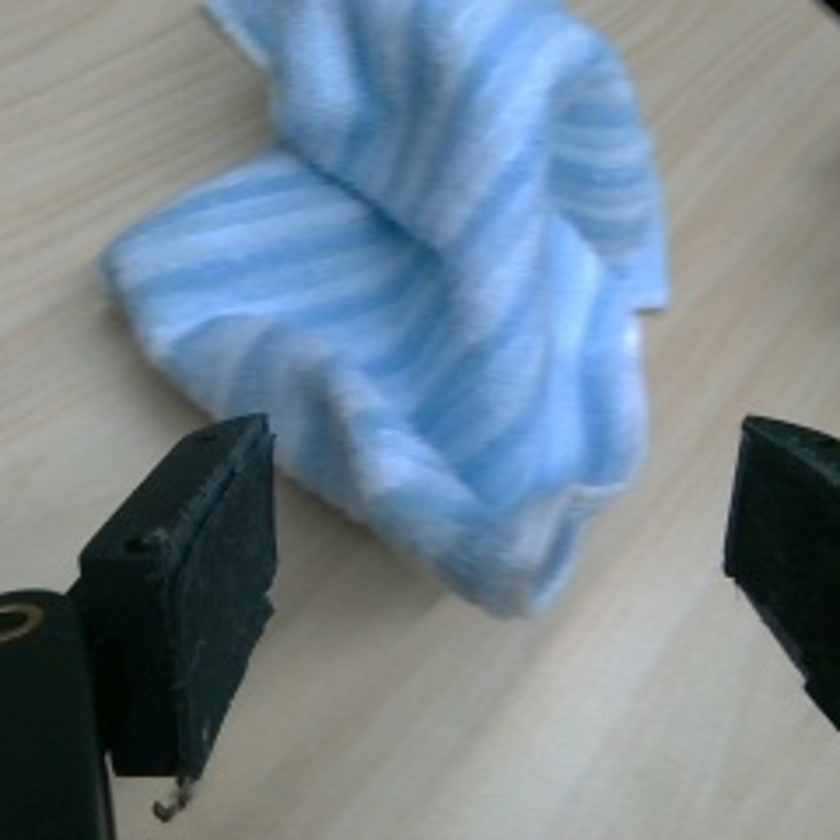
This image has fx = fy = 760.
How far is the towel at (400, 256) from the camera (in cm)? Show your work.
Physical size ≈ 12.4 cm
Edge pixels: (212, 180), (636, 353)
Size in pixels = √((636 - 212)² + (353 - 180)²) = 458 px
Distance from the camera = focal length × physical size / size in pixels = 760 × 12.4 / 458 = 20.6 cm
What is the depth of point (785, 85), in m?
0.358
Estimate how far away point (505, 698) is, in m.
0.197
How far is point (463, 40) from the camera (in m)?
0.168
